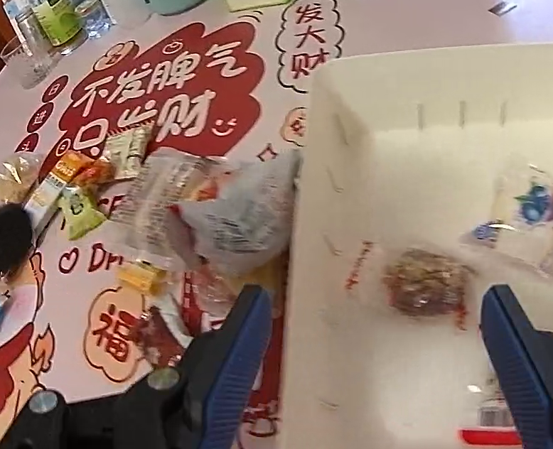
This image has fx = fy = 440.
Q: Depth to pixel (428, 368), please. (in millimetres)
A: 259
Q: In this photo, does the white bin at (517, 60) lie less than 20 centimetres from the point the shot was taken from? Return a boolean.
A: false
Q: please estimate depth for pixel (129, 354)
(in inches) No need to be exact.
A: 13
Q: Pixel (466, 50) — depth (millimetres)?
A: 286
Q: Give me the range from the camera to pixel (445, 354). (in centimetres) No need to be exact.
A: 26
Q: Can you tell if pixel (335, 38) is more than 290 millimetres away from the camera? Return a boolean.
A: true
